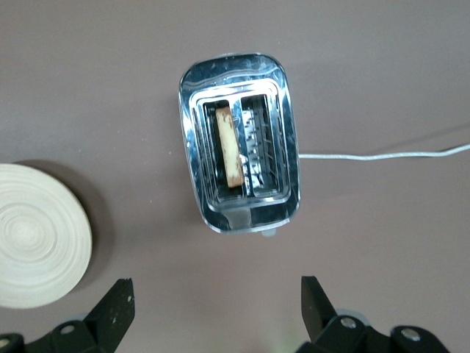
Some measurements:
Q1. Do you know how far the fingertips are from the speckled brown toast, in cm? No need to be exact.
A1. 23 cm

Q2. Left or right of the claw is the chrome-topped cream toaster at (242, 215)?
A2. right

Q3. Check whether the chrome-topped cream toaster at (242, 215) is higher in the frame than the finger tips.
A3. yes

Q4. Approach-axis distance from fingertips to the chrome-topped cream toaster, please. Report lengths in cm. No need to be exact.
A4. 24 cm

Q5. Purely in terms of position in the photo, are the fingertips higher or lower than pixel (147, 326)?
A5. higher

